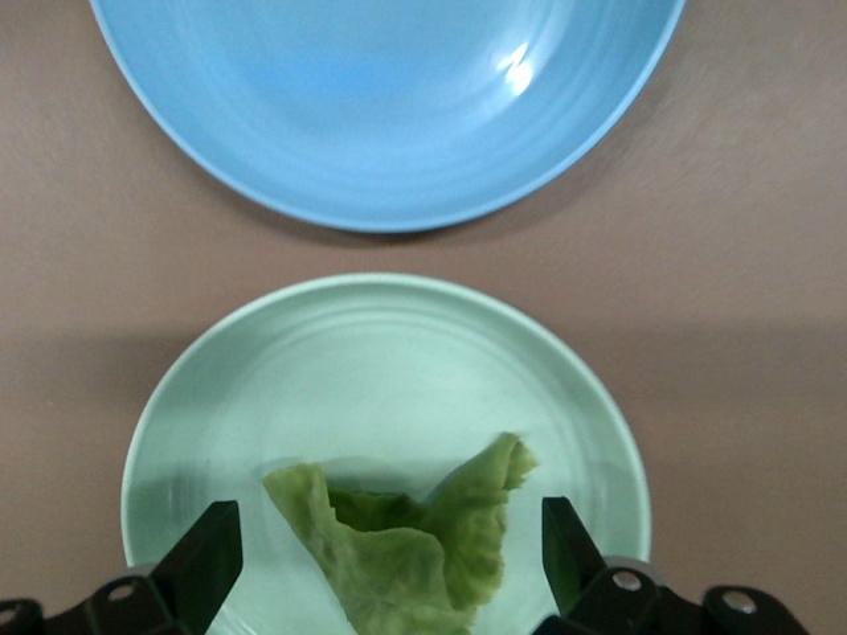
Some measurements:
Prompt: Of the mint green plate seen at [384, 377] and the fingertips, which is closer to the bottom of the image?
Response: The fingertips are nearer the bottom of the image than the mint green plate seen at [384, 377].

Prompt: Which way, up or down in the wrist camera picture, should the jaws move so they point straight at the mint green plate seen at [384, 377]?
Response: Up, in the camera frame.

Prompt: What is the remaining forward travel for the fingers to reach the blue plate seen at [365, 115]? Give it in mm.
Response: Estimated 36 mm.

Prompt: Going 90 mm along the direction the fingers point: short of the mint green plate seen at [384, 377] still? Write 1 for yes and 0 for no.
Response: 0

